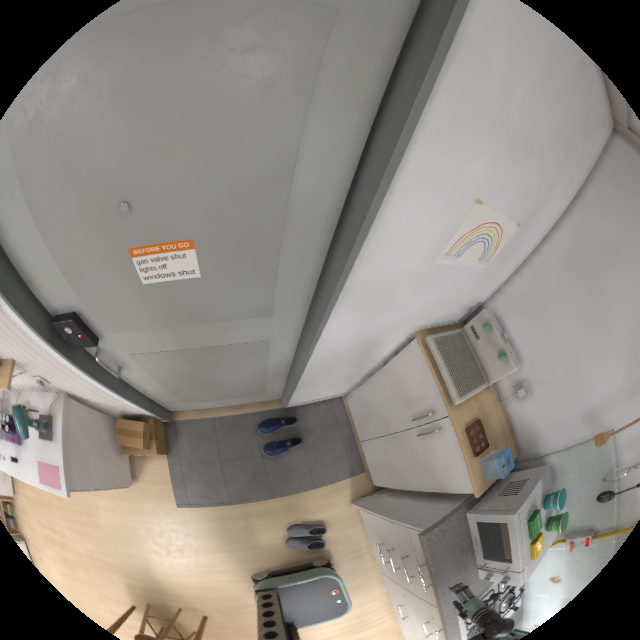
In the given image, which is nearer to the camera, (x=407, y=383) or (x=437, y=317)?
(x=437, y=317)

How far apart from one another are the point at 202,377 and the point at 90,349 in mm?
531

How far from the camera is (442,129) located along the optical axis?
234 millimetres

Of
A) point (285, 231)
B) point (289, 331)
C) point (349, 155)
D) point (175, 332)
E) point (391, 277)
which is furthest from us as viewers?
point (289, 331)

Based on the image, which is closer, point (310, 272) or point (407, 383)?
point (310, 272)

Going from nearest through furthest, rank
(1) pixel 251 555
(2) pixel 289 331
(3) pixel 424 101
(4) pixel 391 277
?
1. (3) pixel 424 101
2. (4) pixel 391 277
3. (2) pixel 289 331
4. (1) pixel 251 555

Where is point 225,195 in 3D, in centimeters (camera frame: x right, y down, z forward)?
(-16.4, -21.6, 32.9)

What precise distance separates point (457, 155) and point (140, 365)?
3.793 ft

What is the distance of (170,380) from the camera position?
2.883ft

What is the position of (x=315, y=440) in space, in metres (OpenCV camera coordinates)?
(-0.032, 0.870, 1.483)

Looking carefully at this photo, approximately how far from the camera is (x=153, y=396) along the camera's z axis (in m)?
1.01

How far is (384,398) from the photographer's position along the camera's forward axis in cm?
120.4

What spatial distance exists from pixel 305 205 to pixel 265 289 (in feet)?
0.82

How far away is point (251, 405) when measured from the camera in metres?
1.52

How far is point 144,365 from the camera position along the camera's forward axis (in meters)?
0.71

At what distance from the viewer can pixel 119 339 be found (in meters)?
0.54

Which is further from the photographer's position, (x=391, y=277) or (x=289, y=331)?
(x=289, y=331)

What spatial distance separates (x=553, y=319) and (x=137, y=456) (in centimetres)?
250.9

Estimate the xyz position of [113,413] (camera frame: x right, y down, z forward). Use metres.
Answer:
(-1.320, 0.598, 0.936)

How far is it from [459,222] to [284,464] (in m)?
1.63

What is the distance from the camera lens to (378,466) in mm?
1282

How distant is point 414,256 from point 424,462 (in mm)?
969

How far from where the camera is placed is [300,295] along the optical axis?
0.64m
